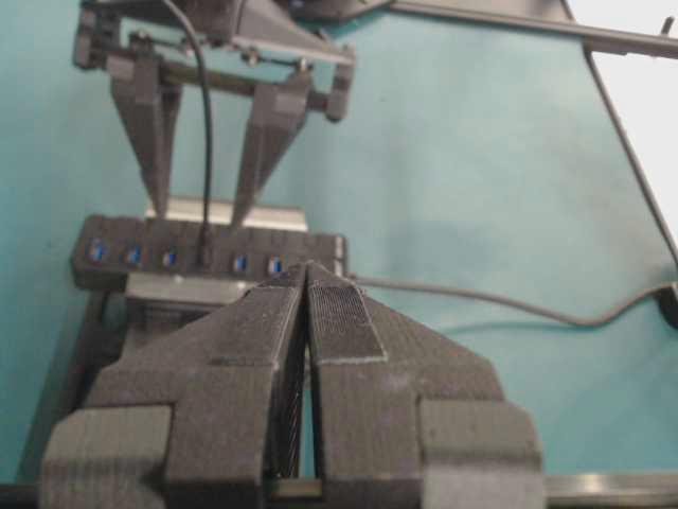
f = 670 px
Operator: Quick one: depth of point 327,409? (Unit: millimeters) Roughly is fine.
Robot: 80 mm
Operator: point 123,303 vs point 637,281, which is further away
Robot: point 637,281
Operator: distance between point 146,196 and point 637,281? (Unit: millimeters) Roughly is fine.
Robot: 367 mm
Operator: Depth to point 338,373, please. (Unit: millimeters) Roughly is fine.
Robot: 85 mm
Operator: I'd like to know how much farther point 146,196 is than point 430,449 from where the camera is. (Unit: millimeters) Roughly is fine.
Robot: 415 mm
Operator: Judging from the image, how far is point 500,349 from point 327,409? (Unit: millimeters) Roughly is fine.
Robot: 381 mm
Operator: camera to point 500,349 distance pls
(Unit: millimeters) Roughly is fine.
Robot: 441 mm
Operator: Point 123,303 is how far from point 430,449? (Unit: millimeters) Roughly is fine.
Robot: 377 mm
